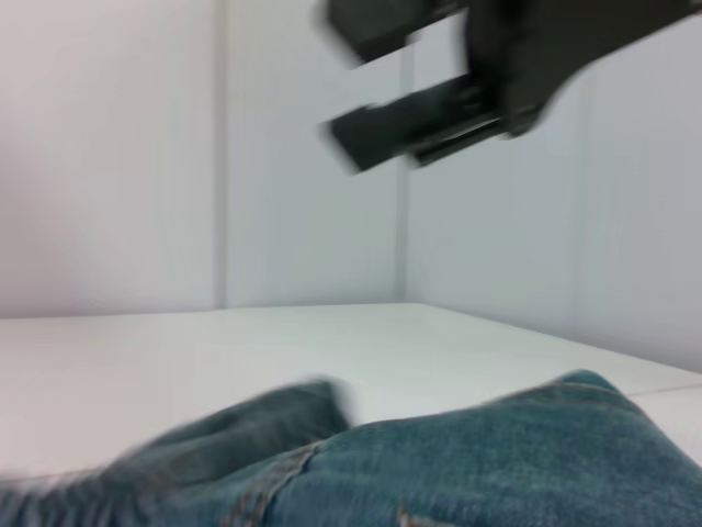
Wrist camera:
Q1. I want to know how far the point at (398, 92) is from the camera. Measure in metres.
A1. Maybe 1.218 metres.

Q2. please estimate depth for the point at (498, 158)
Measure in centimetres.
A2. That's 109.1 centimetres.

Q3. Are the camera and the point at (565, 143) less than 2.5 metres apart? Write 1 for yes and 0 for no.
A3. 1

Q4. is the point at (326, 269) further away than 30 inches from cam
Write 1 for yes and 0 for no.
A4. 1

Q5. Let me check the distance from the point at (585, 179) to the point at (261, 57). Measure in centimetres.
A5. Around 53.3 centimetres, point to point.

